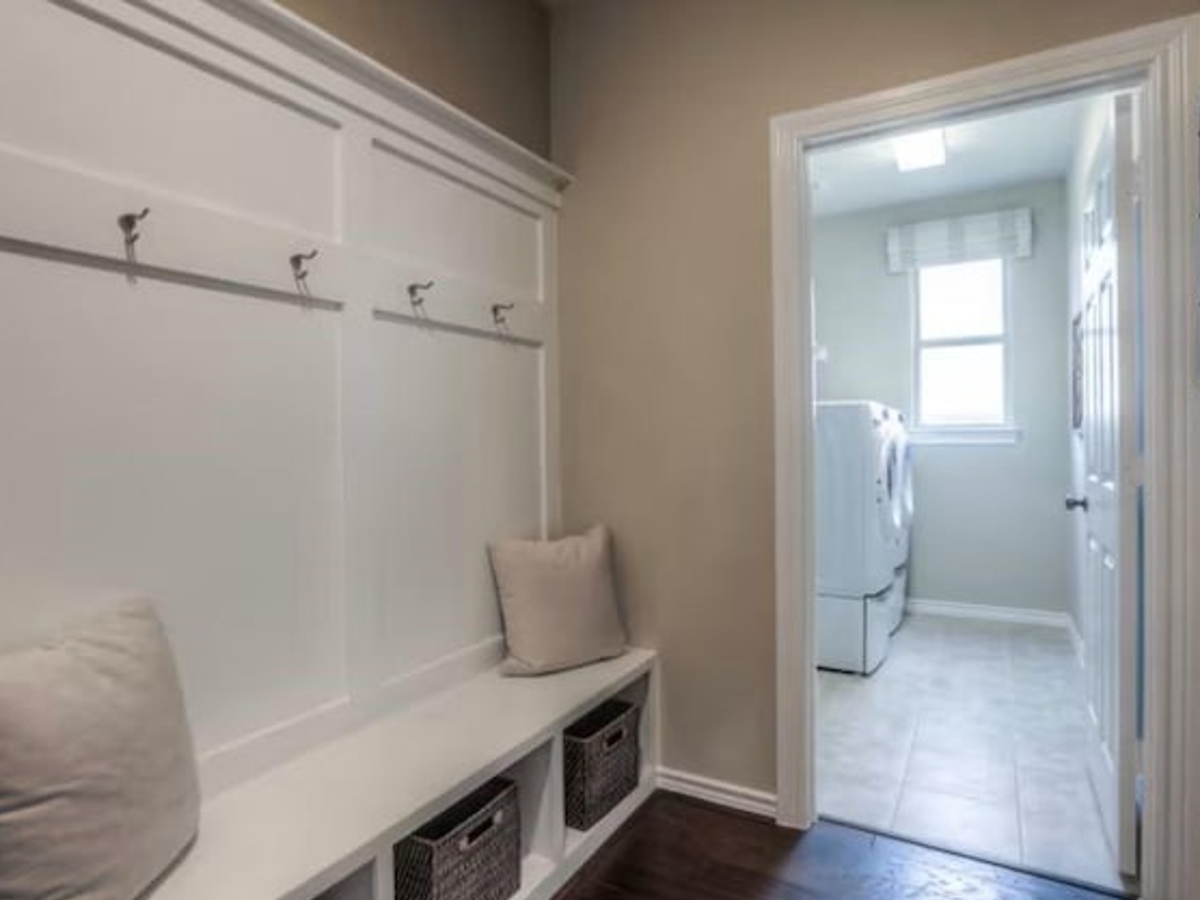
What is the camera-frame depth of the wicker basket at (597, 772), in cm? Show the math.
Edges: (600, 704), (600, 820)
Real size across the line of sight ≈ 33.8 cm
Apparent size = 820 - 704 = 116 px
Focal length ≈ 740 px
Distance from the camera = focal length × real size / apparent size = 740 × 33.8 / 116 = 215.6 cm
